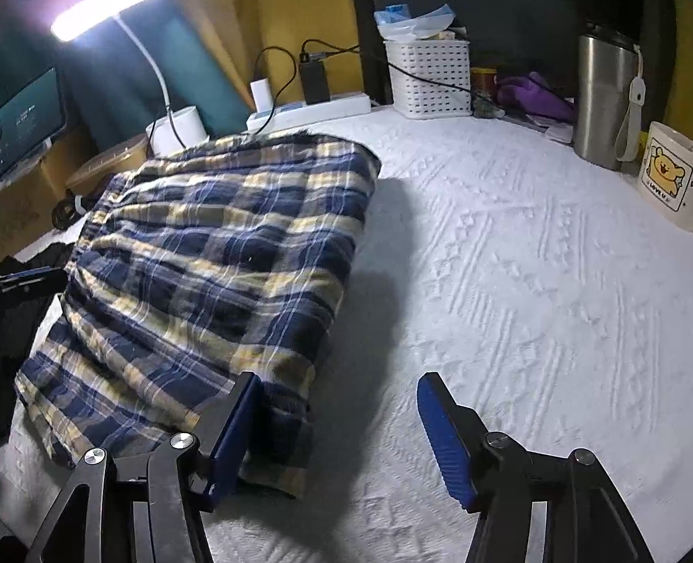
Is the point at (468, 289) further back in the scene than the point at (394, 245)? (Y/N)
N.
Which is farther out, the point at (381, 527) or the point at (238, 129)? Answer in a sentence.
Of the two, the point at (381, 527) and the point at (238, 129), the farther is the point at (238, 129).
camera distance: the point at (523, 164) less than the point at (302, 79)? (Y/N)
Y.
Does the point at (525, 464) sit beyond the 0.035 m mark from the camera? (Y/N)
Y.
Measure the point at (302, 79) to the point at (525, 464), straight line. Answer in a sentence.
From the point at (302, 79) to the point at (525, 464) it is 0.491 m.
